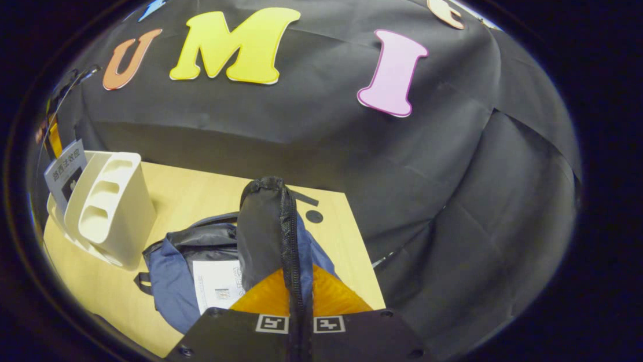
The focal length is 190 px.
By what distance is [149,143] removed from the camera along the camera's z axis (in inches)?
18.34

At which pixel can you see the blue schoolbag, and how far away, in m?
(172, 278), 0.229 m

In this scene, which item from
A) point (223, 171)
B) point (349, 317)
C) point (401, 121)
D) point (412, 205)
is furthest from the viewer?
point (412, 205)

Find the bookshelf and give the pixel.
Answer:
(106, 205)

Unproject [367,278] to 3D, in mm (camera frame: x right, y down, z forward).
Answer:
(126, 275, 420)

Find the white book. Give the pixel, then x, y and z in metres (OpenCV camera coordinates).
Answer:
(216, 283), at (-0.188, 0.209, 0.260)

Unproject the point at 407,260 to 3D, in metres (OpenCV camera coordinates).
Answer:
(0.418, 0.404, 0.763)

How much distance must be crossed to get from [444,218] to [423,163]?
0.296 m

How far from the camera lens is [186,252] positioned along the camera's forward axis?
0.953 feet

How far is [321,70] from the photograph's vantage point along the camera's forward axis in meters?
0.421

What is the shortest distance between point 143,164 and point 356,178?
2.707ft

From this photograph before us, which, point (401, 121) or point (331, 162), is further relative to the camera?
point (331, 162)

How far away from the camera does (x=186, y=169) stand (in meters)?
0.569

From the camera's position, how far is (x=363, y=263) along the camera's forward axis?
0.464m

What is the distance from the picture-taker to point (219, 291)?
24.8 cm

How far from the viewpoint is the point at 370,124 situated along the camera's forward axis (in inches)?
20.41

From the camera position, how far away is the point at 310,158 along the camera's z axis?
590 mm

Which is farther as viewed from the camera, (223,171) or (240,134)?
(223,171)

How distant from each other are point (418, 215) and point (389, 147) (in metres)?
0.366

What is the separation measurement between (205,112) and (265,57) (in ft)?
0.814
